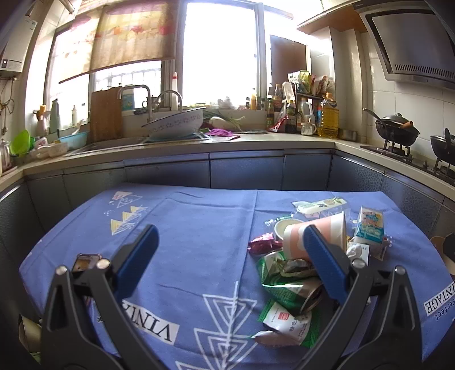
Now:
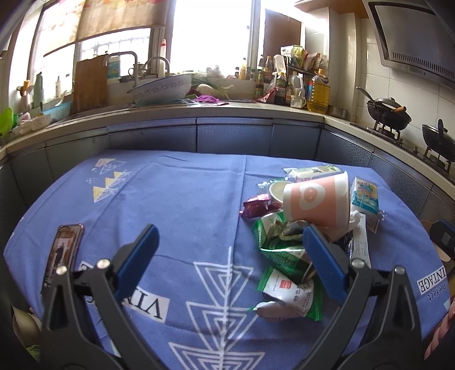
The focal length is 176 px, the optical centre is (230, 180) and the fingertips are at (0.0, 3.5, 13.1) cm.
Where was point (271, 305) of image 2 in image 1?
[268, 334]
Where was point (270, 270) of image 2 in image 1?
[271, 303]
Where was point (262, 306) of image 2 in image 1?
[260, 334]
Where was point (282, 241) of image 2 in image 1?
[283, 278]
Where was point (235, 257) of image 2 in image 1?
[240, 290]
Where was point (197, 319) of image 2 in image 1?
[202, 343]
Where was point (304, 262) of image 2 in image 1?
[302, 297]
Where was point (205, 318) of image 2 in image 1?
[209, 343]
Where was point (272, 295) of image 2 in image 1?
[270, 325]
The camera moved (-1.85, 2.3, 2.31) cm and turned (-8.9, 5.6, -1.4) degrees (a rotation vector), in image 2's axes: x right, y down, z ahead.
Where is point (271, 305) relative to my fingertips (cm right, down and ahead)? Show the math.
In image 1: (268, 334)
Lens distortion: too large to triangulate
Estimated depth ~ 14.7 cm
Right of the camera ~ 4.4 cm
Down from the camera ~ 13.2 cm
From the fingertips = (right, down, depth) - fingertips = (4.4, 13.2, 14.7) - (0.0, 3.5, 13.1) = (4.4, 9.7, 1.6) cm
Between the fingers? no
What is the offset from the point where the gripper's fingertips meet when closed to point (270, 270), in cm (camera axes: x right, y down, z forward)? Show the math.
In image 1: (271, 303)
Lens distortion: too large to triangulate
Estimated depth ~ 19.8 cm
Right of the camera ~ 5.1 cm
Down from the camera ~ 11.5 cm
From the fingertips = (right, down, depth) - fingertips = (5.1, 11.5, 19.8) - (0.0, 3.5, 13.1) = (5.1, 8.0, 6.7) cm
Between the fingers? no
